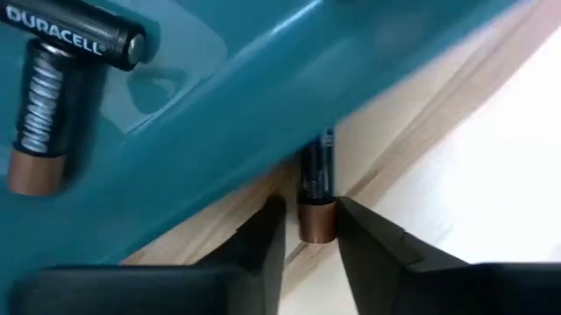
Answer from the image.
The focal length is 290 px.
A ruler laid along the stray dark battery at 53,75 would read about 1.9 inches.
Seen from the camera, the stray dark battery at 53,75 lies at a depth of 3.4 inches.
